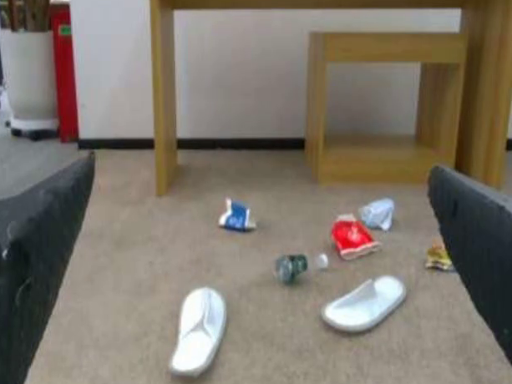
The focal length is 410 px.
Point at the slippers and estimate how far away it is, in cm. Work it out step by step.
Location: (198, 331)
Endpoints: (178, 328), (223, 337)
Size in the image = √((223 - 178)² + (337 - 328)²) = 46 px
Physical size ≈ 10.3 cm
Depth = focal length × physical size / size in the image = 410 × 10.3 / 46 = 91.8 cm
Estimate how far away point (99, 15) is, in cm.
210.3
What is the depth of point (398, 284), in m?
1.037
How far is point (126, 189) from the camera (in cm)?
169.1
